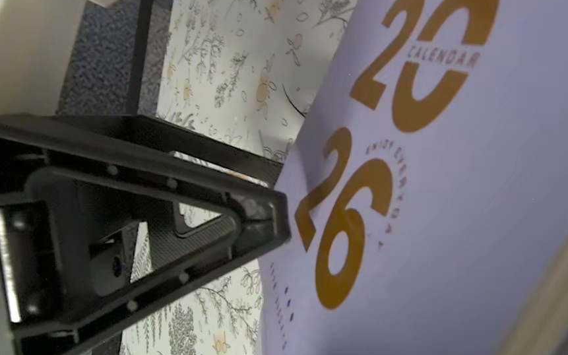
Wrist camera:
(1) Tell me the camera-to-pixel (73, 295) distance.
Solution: 127 mm
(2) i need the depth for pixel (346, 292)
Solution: 114 mm
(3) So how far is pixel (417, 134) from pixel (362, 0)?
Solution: 103 mm
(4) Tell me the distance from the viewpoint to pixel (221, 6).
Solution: 338 mm
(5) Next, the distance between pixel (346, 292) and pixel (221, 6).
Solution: 274 mm
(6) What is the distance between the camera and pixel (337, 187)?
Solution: 143 mm
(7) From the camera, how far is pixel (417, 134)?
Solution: 111 mm
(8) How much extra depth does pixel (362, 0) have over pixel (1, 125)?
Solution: 76 mm
